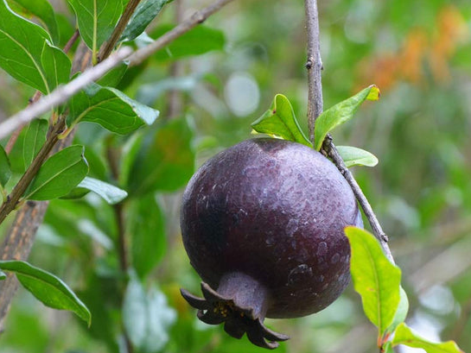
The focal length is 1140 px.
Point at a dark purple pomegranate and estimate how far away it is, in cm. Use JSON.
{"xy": [267, 235], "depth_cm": 43.2}
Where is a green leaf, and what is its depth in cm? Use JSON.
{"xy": [373, 279], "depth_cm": 43.9}
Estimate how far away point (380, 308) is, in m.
0.446
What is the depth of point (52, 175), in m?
0.467
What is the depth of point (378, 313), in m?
0.446
